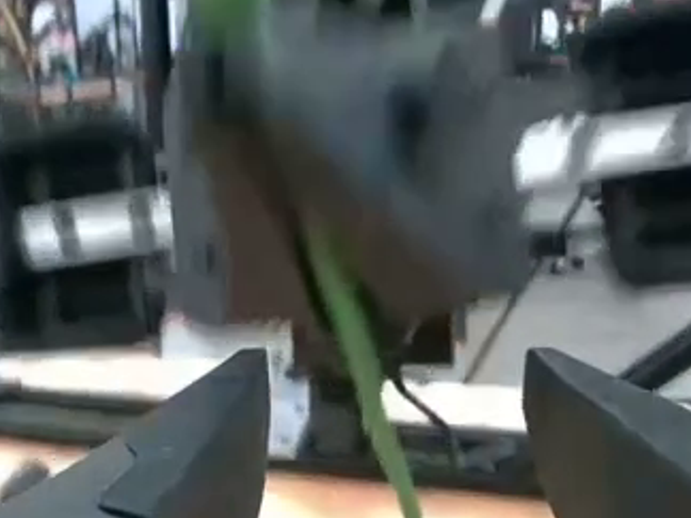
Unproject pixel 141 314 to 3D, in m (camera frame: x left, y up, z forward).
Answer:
(0.052, -0.014, 0.174)

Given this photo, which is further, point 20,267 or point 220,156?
point 20,267

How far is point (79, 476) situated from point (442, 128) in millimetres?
99

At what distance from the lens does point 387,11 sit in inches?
7.20

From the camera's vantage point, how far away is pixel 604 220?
160mm

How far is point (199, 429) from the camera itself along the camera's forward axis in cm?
7.6

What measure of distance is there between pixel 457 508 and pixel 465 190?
436 millimetres

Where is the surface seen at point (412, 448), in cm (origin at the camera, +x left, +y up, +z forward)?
(-5.4, -15.3, 55.7)

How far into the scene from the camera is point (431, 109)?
141 millimetres

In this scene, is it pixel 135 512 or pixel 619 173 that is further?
pixel 619 173

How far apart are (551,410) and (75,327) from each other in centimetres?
12.3

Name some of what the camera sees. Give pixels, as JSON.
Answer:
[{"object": "green stem", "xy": [378, 423]}]

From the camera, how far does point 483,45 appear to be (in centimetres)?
14.3

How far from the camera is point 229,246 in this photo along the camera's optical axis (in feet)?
0.390

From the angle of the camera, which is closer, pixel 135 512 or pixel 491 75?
pixel 135 512

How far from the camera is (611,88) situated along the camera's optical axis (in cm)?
15.9

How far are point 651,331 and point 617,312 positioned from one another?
0.242m

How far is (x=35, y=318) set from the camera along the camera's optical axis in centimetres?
17.4
